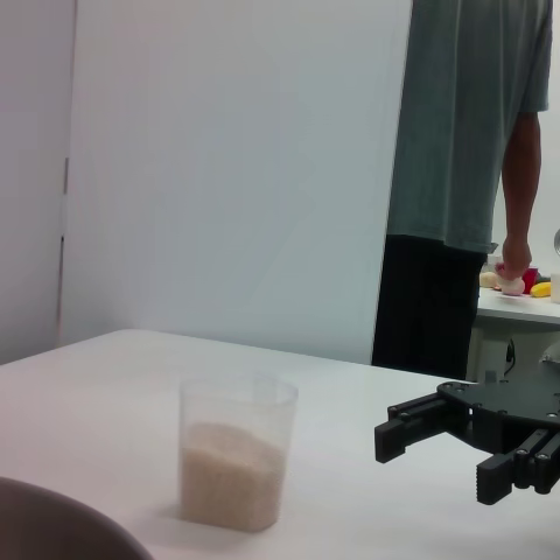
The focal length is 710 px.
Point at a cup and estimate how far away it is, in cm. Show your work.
Pixel: (237, 419)
Edges: (180, 441), (286, 458)
Size in the image = sqrt((286 - 180)^2 + (458 - 441)^2) = 107 px
Physical size ≈ 6.1 cm
Depth = focal length * physical size / size in the image = 710 * 6.1 / 107 = 40.5 cm
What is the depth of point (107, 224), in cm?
86.0
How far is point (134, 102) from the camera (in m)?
0.835
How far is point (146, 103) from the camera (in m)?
0.833
